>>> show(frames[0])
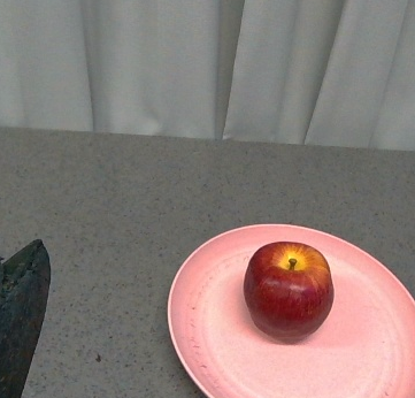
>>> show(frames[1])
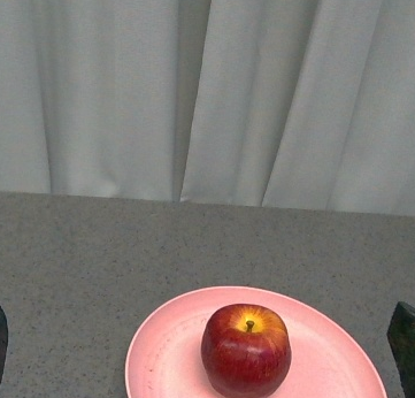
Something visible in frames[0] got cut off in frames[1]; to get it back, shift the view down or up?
down
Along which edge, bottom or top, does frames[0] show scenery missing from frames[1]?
bottom
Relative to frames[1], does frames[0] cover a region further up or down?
down
